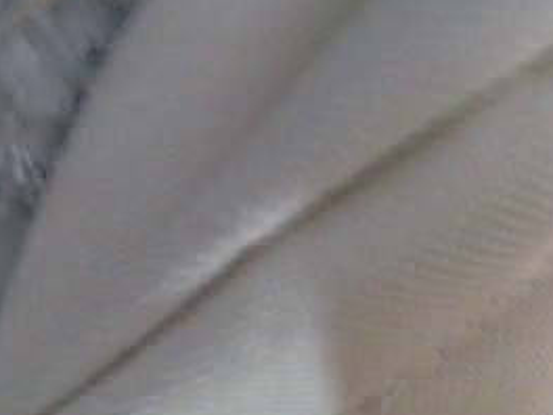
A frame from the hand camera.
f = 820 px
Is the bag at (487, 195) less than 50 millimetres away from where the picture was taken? nope
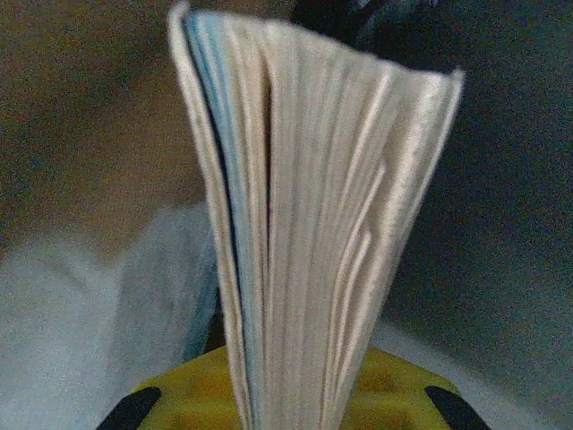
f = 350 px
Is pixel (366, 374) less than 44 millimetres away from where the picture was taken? nope
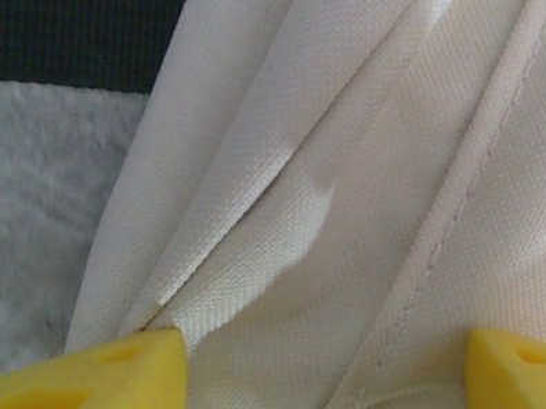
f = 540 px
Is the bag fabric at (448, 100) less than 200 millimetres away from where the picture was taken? yep
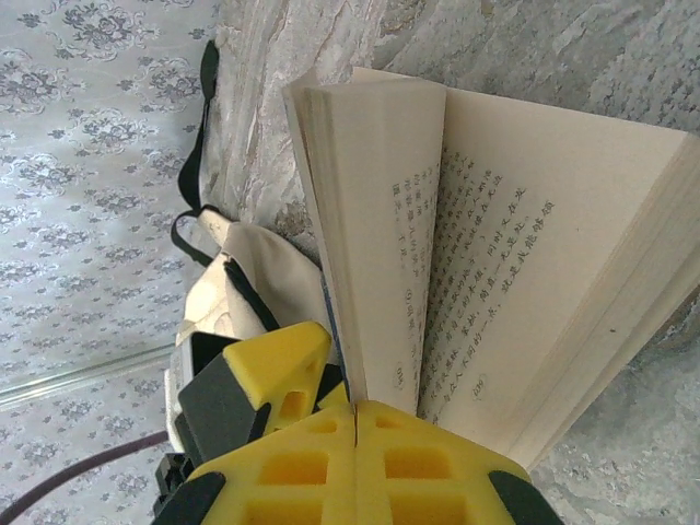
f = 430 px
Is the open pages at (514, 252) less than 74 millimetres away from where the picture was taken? nope
